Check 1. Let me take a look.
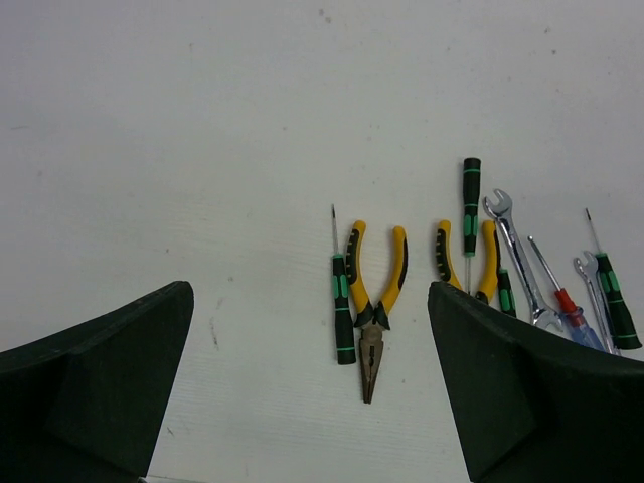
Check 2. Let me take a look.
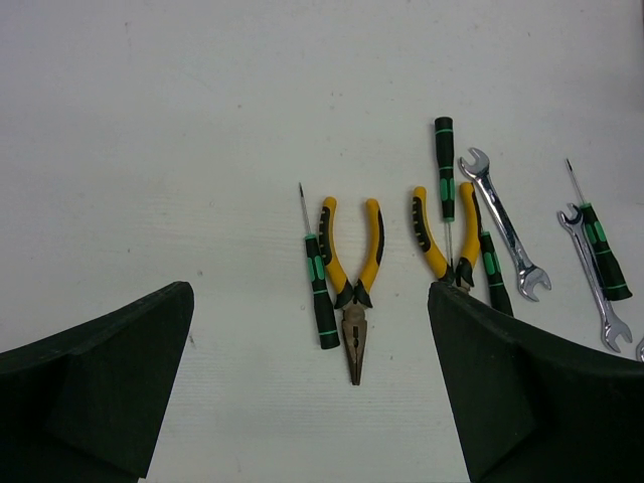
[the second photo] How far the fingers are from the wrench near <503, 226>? 0.281 meters
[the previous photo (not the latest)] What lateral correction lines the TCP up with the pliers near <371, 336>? 0.047 meters to the right
